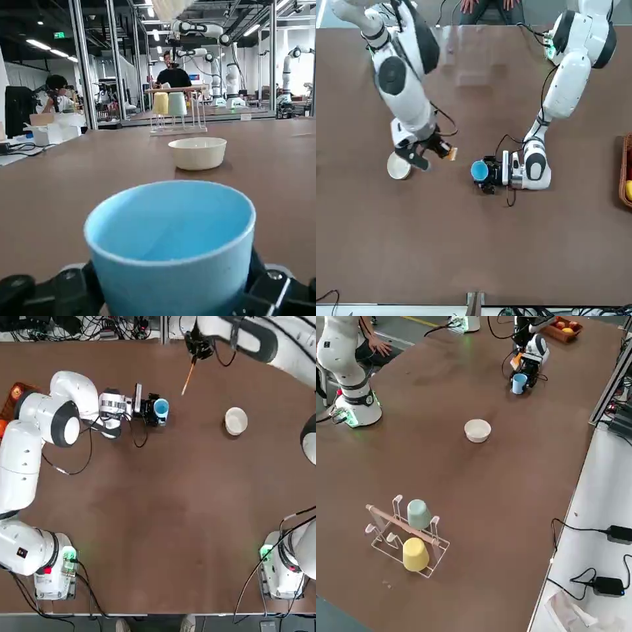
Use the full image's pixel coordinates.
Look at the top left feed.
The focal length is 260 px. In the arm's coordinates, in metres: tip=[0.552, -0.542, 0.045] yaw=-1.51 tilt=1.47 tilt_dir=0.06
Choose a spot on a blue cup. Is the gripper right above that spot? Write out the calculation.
Blue cup: at (172, 247)
Spot straight below the gripper: (181, 244)
Offset right in the picture ≈ -0.006 m
Offset up in the picture ≈ -0.001 m
Picture right, in the arm's axes = (cos(yaw), sin(yaw)) = (cos(-1.51), sin(-1.51)) = (0.061, -0.998)
Picture up, in the arm's axes = (-sin(yaw), cos(yaw)) = (0.998, 0.061)
Move = offset right · picture right + offset up · picture up = -0.006 · (0.061, -0.998) + (-0.001) · (0.998, 0.061) = (-0.001, 0.006) m
Target = tip + move = (0.552, -0.542) + (-0.001, 0.006) = (0.551, -0.536) m
Distance to move = √((-0.001)² + 0.006²) = 0.006 m
Lined up (within 0.02 m)? 0.006 < 0.02, so yes
